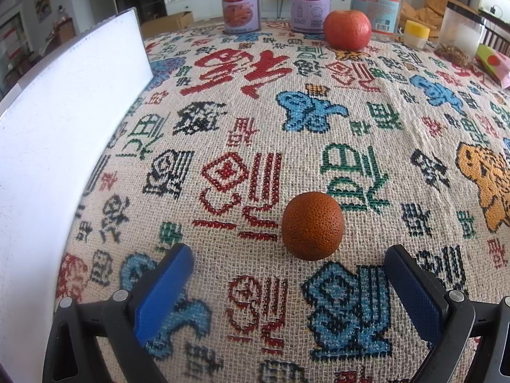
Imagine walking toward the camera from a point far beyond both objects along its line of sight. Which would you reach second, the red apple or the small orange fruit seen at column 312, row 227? the small orange fruit
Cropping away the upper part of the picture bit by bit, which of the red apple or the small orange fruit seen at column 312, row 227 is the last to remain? the small orange fruit
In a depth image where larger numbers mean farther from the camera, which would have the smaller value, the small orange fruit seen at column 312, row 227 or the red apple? the small orange fruit
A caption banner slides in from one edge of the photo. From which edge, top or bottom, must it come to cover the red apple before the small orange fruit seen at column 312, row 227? top
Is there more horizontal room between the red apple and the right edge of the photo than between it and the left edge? no
